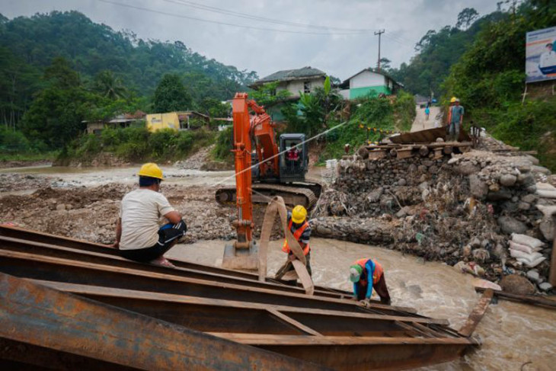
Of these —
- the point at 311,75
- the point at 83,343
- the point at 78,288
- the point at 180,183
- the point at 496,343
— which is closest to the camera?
the point at 83,343

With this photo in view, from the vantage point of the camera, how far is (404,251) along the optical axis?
736 centimetres

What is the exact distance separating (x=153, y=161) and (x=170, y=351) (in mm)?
37141

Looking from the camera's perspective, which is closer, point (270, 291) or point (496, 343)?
point (270, 291)

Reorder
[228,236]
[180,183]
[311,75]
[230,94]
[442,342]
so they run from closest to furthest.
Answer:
[442,342]
[228,236]
[180,183]
[311,75]
[230,94]

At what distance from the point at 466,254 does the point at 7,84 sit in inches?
2934

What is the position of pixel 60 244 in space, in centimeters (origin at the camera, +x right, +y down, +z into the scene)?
(-212, 58, 282)

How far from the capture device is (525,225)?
6180 mm

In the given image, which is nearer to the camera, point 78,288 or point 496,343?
point 78,288

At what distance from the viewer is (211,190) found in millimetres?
14625

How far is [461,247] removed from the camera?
665cm

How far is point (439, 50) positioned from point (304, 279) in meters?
64.8

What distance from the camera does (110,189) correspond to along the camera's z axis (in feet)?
48.5

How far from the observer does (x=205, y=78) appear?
76938mm

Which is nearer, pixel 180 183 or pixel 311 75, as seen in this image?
pixel 180 183

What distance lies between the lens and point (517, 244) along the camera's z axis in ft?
19.5

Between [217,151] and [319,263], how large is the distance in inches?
993

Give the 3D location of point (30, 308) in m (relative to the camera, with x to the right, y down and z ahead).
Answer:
(-0.75, 0.37, 0.88)

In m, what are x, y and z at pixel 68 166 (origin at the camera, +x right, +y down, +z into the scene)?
(-26.73, -2.43, 37.00)

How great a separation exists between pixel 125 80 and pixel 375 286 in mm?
91503

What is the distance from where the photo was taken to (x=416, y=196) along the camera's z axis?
852 centimetres

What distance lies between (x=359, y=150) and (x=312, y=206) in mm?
2556

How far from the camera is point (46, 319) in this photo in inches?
35.4
